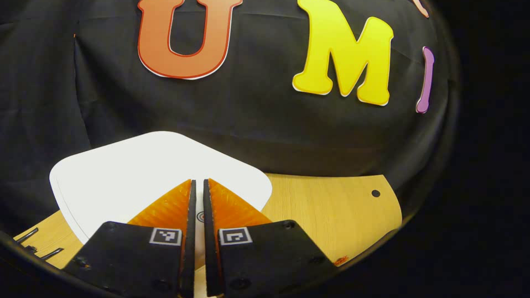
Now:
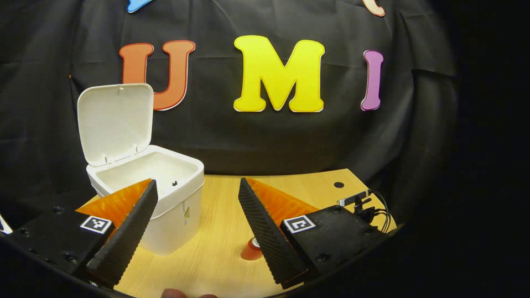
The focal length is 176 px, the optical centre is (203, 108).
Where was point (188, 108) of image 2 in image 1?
[228, 79]
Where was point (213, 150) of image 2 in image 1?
[252, 140]
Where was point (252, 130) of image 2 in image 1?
[306, 119]
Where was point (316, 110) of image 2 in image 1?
[381, 103]
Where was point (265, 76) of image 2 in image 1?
[335, 49]
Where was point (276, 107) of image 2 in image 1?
[343, 92]
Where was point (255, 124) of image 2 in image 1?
[311, 112]
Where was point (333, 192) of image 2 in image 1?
[370, 201]
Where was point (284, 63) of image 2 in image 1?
[356, 38]
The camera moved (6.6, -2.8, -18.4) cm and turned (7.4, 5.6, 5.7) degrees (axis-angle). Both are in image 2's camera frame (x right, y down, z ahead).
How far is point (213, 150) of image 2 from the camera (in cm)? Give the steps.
Same point in image 1: (252, 140)
Lens distortion: too large to triangulate
Depth by eye ≈ 65.0 cm
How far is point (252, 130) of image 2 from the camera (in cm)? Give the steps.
Same point in image 1: (306, 119)
Lens distortion: too large to triangulate
Depth by eye ≈ 61.4 cm
